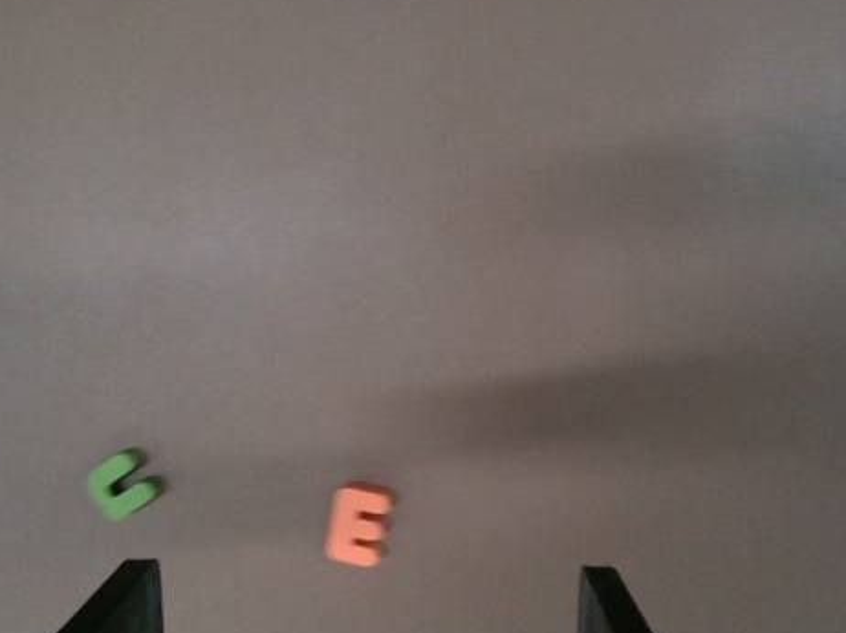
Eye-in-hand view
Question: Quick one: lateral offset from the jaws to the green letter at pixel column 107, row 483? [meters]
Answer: left: 0.119

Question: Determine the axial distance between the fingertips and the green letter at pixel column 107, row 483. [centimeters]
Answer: 13.0

